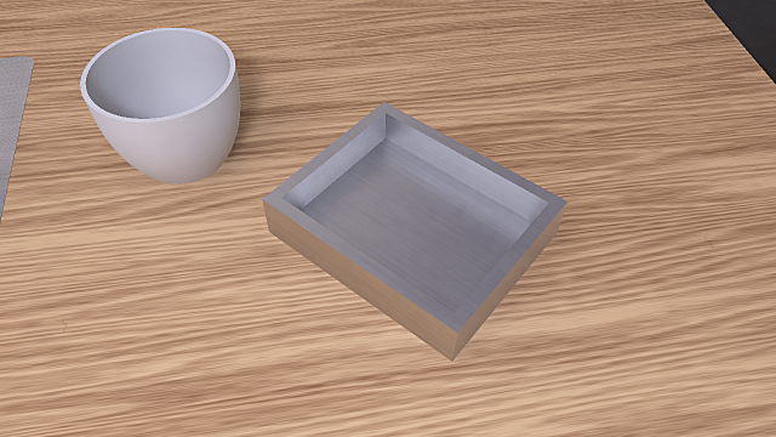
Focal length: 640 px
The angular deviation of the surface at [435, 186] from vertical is 90 deg.
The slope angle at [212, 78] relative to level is 80 deg.
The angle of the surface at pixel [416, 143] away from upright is 0 deg.
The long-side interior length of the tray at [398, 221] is 11.8 cm.
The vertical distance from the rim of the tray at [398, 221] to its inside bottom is 2.2 cm.
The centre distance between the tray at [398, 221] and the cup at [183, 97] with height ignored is 16.3 cm.
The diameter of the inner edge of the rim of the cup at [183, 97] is 8.1 cm.
